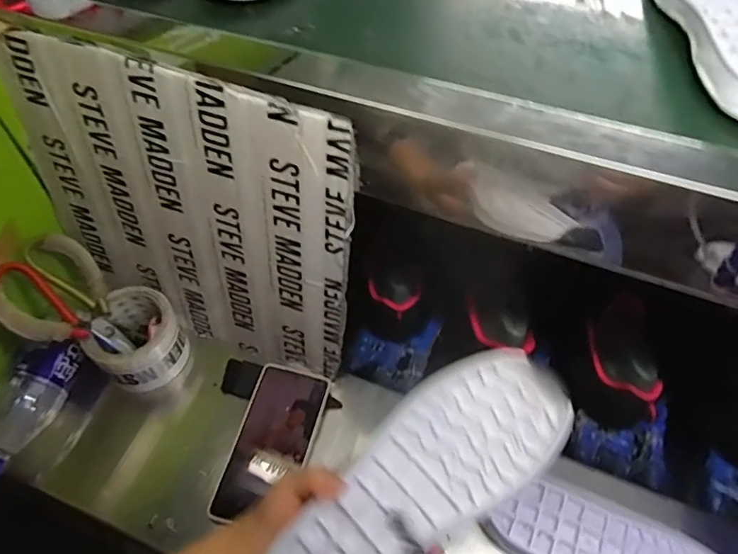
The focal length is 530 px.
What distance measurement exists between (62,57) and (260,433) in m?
0.39

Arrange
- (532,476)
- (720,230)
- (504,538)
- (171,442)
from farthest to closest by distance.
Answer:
(171,442)
(720,230)
(504,538)
(532,476)

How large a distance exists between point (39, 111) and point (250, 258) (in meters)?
0.24

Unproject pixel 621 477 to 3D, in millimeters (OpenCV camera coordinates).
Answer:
(272, 217, 577)

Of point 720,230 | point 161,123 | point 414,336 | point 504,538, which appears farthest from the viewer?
point 720,230

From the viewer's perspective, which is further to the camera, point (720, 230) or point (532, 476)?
point (720, 230)

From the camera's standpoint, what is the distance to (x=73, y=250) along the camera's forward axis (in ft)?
1.86

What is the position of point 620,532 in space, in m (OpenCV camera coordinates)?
(0.242, 0.245, 0.513)

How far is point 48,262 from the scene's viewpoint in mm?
573

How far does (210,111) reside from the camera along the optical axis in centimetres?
40.6

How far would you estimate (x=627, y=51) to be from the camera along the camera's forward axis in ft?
1.36

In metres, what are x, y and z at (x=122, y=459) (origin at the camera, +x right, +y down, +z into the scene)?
(-0.368, 0.271, 0.780)

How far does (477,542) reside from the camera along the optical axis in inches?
19.94

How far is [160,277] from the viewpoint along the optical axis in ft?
1.92

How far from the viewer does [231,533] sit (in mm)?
420

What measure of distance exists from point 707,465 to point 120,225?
2.262ft

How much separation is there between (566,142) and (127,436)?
0.74m

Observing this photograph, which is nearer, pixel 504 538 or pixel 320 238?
pixel 320 238

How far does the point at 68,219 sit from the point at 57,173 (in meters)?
0.07

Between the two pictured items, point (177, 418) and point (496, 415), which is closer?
point (496, 415)

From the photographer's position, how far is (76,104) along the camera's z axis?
0.46 metres

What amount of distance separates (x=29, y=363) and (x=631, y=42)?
0.65 meters

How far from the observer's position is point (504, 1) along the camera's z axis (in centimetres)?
45.8
